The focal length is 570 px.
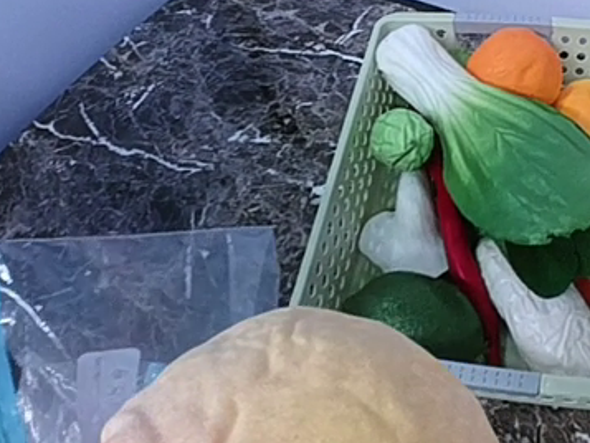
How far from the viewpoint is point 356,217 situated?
1.343 feet

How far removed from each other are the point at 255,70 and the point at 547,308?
393 millimetres

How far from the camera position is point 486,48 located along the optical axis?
388mm

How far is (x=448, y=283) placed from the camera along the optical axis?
0.34 m

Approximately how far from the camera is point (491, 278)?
1.122 feet

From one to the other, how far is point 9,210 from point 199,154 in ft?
0.76

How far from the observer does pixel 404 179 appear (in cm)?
39.9

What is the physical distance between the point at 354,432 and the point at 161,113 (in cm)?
54.8

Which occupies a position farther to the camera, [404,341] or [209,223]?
[209,223]

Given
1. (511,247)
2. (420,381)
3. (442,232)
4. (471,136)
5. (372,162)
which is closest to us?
(420,381)

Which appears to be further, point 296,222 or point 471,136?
point 296,222

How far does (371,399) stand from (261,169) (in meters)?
0.43

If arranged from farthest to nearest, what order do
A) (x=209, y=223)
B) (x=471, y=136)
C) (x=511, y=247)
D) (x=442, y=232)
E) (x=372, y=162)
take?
(x=209, y=223) → (x=372, y=162) → (x=442, y=232) → (x=471, y=136) → (x=511, y=247)

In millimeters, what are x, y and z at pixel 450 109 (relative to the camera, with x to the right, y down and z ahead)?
(103, -74, 362)

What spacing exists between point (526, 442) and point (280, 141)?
329 millimetres

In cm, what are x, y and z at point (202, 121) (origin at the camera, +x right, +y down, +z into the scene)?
(-9.3, -10.0, 55.8)

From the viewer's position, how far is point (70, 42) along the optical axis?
692 millimetres

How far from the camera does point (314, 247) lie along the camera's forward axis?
34.1 centimetres

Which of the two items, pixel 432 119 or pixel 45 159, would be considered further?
pixel 45 159

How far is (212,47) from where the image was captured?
2.050 feet

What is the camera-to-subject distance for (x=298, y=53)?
578 mm

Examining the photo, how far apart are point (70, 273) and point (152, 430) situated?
0.14 metres

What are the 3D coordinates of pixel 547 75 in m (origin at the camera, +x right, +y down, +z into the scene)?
(0.183, -0.105, 0.372)
